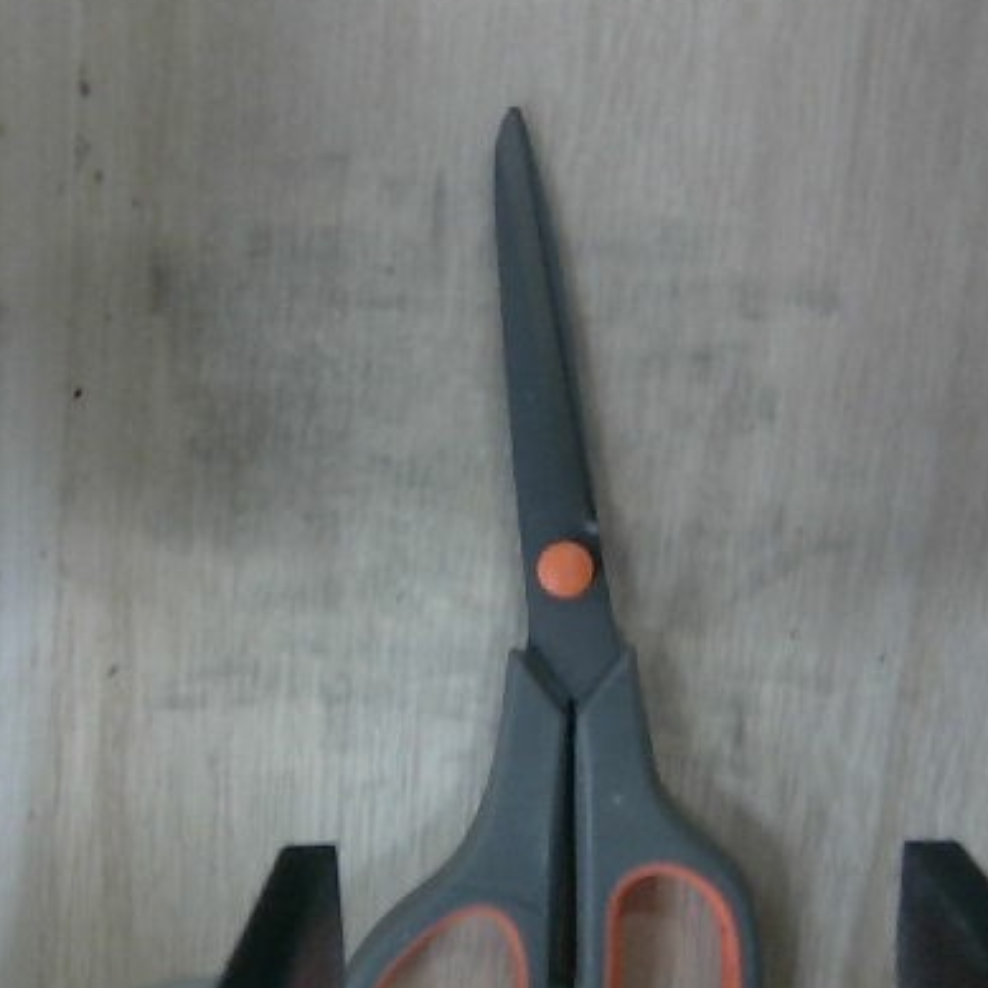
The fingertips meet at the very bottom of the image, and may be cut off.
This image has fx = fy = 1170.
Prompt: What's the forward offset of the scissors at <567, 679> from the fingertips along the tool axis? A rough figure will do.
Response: Around 5 centimeters.

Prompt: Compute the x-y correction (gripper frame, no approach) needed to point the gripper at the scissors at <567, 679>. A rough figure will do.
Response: Left: 1 centimeter / up: 3 centimeters.

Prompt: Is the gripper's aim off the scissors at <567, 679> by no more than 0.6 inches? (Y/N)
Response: N.

